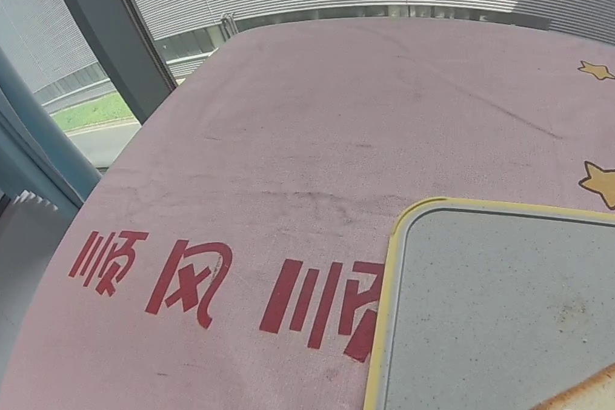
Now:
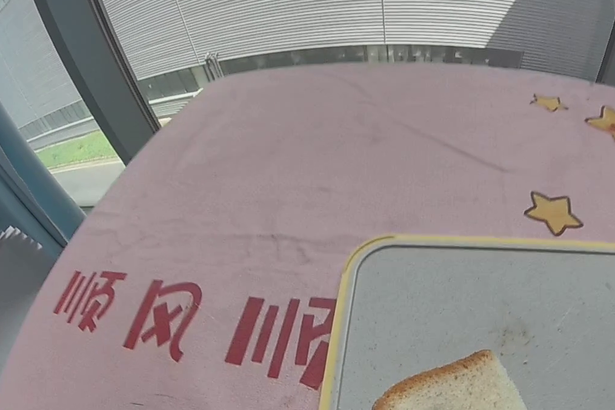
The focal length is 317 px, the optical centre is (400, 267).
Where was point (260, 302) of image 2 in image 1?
[297, 265]
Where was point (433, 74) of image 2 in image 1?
[474, 32]
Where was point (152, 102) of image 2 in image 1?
[169, 62]
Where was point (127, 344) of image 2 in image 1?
[150, 309]
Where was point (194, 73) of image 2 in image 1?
[209, 33]
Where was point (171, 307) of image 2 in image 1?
[198, 269]
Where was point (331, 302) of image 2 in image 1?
[377, 267]
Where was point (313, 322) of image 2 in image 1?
[358, 288]
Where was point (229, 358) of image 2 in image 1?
[264, 326]
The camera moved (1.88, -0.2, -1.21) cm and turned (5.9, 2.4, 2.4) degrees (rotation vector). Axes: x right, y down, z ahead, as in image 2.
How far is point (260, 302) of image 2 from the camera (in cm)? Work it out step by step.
Match in image 1: (297, 265)
Lens distortion: too large to triangulate
Depth by eye ≈ 16.0 cm
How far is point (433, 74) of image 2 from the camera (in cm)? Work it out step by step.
Match in image 1: (474, 32)
Lens distortion: too large to triangulate
Depth by eye ≈ 31.2 cm
